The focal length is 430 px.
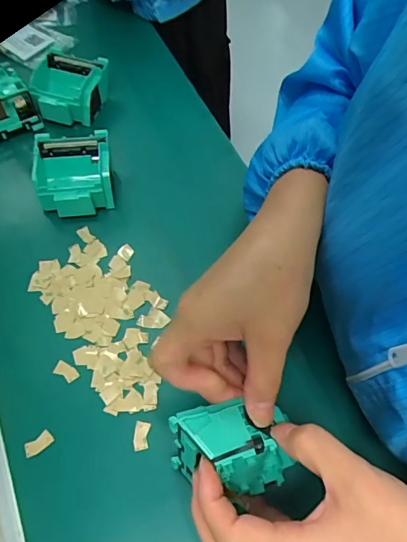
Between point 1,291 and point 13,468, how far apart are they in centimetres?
15.1

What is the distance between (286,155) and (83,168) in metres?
0.22

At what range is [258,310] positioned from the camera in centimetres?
24.2

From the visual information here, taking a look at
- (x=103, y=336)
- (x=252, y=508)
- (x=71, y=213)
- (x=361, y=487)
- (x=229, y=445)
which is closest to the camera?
(x=361, y=487)

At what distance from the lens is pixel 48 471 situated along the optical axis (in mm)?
315

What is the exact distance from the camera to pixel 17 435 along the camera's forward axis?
32.5 cm

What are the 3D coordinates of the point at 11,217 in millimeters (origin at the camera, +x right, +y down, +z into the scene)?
(-191, -54, 426)

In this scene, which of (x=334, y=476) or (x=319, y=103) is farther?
(x=319, y=103)

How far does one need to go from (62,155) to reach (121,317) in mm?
175

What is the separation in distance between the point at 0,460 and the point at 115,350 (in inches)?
4.50

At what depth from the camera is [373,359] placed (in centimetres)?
25.2

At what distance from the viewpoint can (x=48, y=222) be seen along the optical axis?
0.42m

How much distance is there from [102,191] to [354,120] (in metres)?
0.24

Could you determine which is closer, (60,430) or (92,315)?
(60,430)

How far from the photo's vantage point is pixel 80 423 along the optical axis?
1.083 ft

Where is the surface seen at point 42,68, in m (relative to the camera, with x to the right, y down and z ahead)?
(-0.175, -0.221, 0.467)

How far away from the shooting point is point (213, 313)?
0.799ft

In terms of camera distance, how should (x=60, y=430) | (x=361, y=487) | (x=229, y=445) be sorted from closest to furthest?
(x=361, y=487) < (x=229, y=445) < (x=60, y=430)

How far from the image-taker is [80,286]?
1.258 ft

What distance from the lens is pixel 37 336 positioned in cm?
36.5

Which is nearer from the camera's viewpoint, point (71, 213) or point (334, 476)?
point (334, 476)

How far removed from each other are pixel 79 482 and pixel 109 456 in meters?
0.03

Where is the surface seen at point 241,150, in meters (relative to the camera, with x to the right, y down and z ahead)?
(0.119, -0.377, 1.331)
